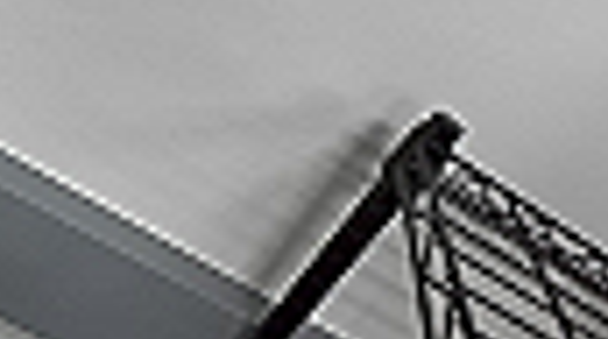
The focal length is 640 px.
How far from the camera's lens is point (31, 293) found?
0.528 meters

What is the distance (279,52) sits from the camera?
1.499ft

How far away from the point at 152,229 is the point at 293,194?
0.118 metres

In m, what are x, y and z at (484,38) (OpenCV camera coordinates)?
(0.129, -0.094, 0.446)

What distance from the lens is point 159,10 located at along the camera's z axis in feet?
1.446

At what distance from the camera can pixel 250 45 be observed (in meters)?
0.454

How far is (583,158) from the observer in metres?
0.494

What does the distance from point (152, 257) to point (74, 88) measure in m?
0.144

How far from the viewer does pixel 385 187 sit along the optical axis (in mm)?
437

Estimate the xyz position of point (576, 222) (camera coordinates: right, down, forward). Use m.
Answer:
(0.226, 0.044, 0.524)

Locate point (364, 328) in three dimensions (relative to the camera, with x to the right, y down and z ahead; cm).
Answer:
(5.3, 13.9, 56.8)

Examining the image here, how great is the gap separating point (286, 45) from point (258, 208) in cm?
14.0

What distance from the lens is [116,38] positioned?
0.450m

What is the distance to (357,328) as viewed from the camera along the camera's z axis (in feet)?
1.857

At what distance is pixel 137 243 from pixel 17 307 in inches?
4.84

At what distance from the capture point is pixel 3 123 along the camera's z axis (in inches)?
18.96

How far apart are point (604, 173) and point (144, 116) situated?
0.363 meters

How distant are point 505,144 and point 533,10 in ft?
0.354
